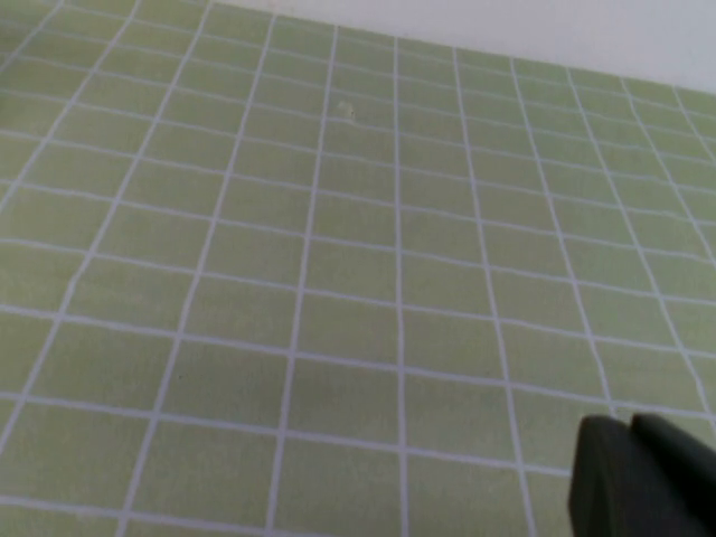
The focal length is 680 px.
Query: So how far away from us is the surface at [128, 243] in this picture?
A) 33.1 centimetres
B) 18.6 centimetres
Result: A
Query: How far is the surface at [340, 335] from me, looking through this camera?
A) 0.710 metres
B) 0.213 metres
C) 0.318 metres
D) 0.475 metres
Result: C
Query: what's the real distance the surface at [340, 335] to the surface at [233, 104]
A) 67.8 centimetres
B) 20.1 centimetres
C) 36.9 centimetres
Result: B
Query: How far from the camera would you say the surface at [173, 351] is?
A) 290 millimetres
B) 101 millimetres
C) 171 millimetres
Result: A
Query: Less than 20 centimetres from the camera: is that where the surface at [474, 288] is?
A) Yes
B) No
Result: B
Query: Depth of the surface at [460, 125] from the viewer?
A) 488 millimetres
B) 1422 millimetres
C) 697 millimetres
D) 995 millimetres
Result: A
